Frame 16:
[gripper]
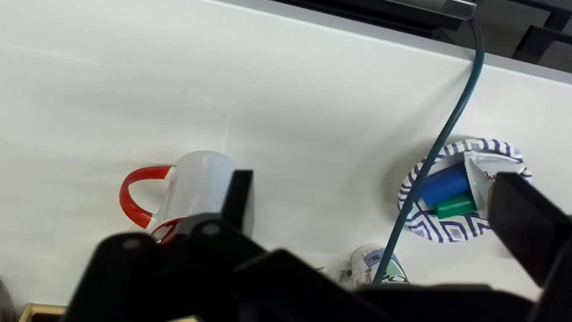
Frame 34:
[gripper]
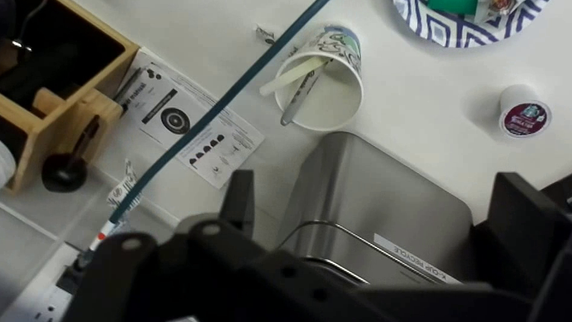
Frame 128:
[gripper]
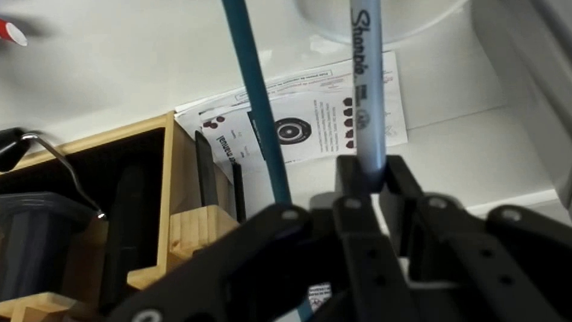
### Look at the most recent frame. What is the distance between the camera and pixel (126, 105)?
The range from the camera to pixel (126, 105) is 38.4 cm.

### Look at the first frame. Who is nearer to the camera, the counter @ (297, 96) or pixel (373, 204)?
Of the counter @ (297, 96) and pixel (373, 204), the lower depth value goes to the counter @ (297, 96).

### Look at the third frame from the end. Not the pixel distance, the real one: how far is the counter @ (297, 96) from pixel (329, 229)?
From the counter @ (297, 96) to pixel (329, 229) it is 19.5 cm.

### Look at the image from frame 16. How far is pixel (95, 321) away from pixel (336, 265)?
The 3D distance between pixel (95, 321) and pixel (336, 265) comes to 53.5 cm.

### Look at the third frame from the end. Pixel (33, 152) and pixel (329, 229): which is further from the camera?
Of pixel (33, 152) and pixel (329, 229), the more distant from the viewpoint is pixel (329, 229).

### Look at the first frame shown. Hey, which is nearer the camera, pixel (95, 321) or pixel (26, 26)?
Between pixel (95, 321) and pixel (26, 26), the one that comes first in depth is pixel (95, 321).

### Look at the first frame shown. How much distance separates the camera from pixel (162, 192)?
The estimated depth of pixel (162, 192) from the camera is 51.8 cm.

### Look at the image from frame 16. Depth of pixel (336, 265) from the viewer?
The camera sees pixel (336, 265) at a depth of 59.8 cm.

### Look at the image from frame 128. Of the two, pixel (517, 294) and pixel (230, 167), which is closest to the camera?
Between pixel (230, 167) and pixel (517, 294), the nearer to the camera turns out to be pixel (517, 294).

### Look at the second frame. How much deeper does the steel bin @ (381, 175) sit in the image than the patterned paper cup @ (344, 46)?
Taking the patterned paper cup @ (344, 46) as the reference, the steel bin @ (381, 175) is farther away by 10.1 cm.

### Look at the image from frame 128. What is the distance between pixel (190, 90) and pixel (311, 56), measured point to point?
As the crow flies, pixel (190, 90) to pixel (311, 56) is 10.7 cm.

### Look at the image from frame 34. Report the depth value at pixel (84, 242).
In camera coordinates, pixel (84, 242) has a depth of 55.4 cm.

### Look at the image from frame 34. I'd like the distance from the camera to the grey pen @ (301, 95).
Measured from the camera, the grey pen @ (301, 95) is 44.8 cm away.

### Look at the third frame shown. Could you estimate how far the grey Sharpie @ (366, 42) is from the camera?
The grey Sharpie @ (366, 42) sits 15.4 cm from the camera.

